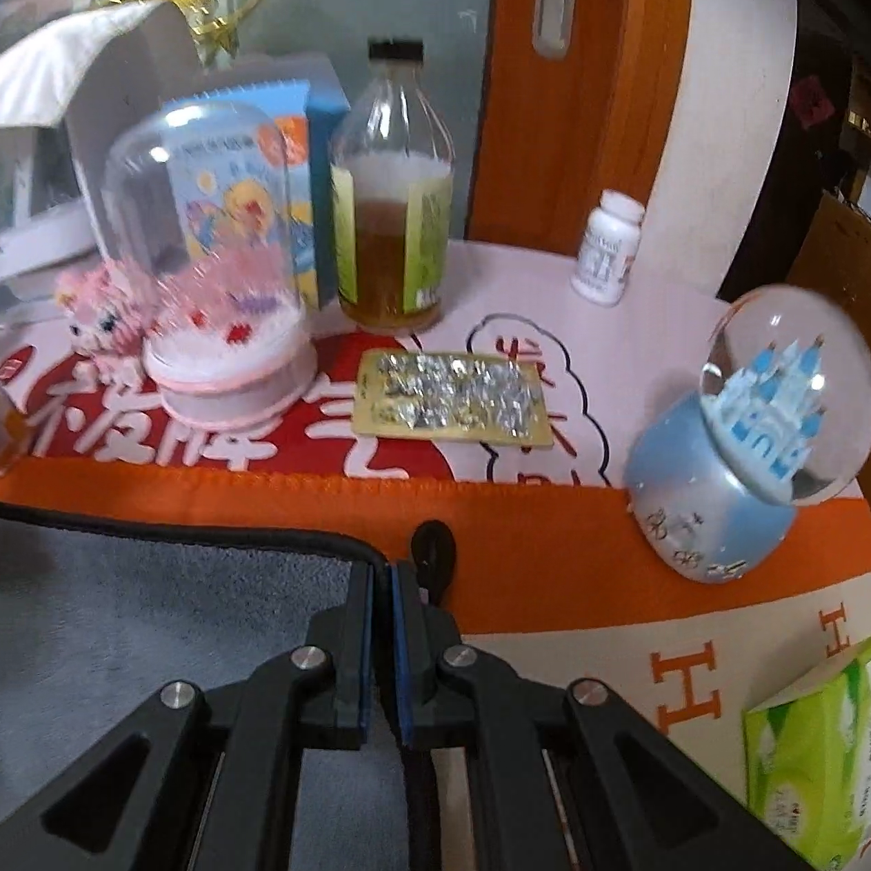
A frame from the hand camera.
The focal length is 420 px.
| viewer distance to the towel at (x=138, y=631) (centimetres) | 15.3 |
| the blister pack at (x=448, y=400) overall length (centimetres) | 11.8 |
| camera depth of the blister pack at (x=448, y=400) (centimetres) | 24.6 |
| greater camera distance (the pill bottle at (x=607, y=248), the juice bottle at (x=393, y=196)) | pill bottle |
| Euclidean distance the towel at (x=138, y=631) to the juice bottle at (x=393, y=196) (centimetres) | 25.4 |
